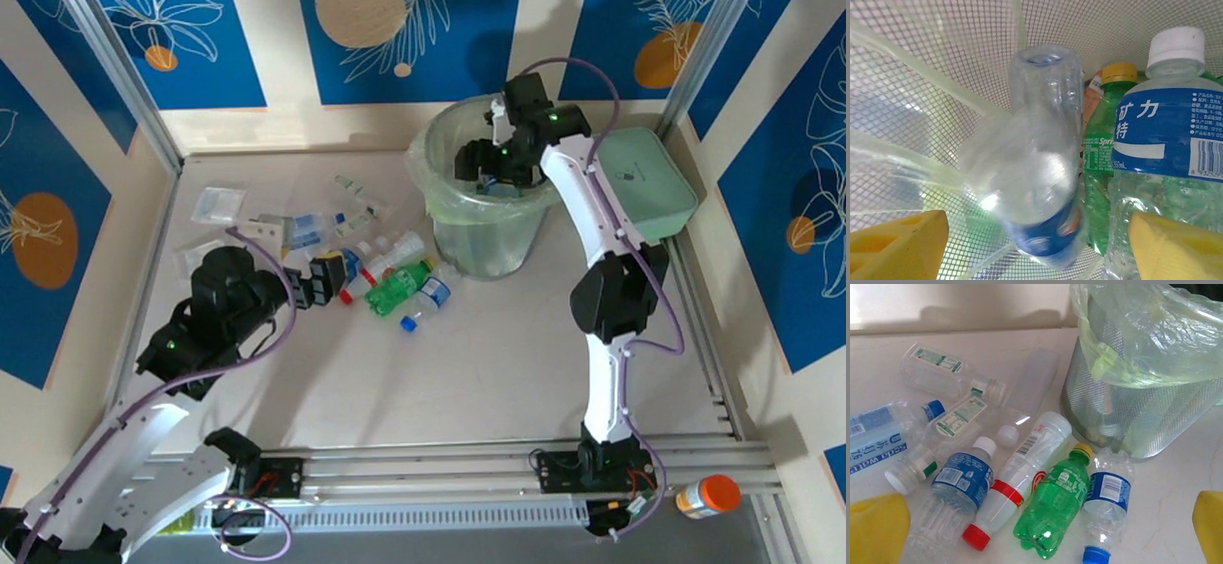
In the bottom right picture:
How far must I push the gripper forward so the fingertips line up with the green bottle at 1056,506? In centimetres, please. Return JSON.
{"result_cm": 19}

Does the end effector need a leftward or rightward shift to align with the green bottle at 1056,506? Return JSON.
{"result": "right"}

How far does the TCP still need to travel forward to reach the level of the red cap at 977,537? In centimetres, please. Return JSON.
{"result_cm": 16}

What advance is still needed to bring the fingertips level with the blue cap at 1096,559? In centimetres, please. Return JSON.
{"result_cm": 15}

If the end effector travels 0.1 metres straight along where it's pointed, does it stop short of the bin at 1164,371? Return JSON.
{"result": true}

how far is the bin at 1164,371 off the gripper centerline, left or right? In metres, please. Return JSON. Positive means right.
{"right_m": 0.12}

